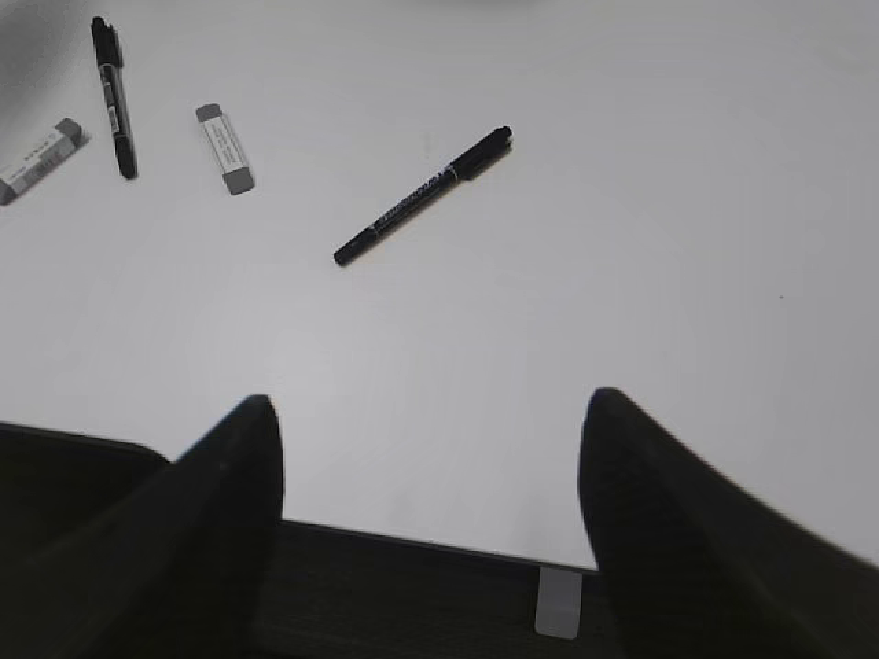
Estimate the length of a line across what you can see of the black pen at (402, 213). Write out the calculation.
True span: about 13.5 cm
Edges: (336, 262), (511, 133)
Span in the image = sqrt((511 - 336)^2 + (262 - 133)^2) = 217 px
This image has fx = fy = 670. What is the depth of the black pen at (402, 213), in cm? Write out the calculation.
Depth = focal length * true span / span in the image = 670 * 13.5 / 217 = 41.7 cm
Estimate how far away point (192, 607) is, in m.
0.080
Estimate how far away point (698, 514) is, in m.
0.080
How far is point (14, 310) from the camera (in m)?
0.366
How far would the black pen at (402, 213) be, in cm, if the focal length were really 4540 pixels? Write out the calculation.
Depth = focal length * true span / span in the image = 4540 * 13.5 / 217 = 282.4 cm
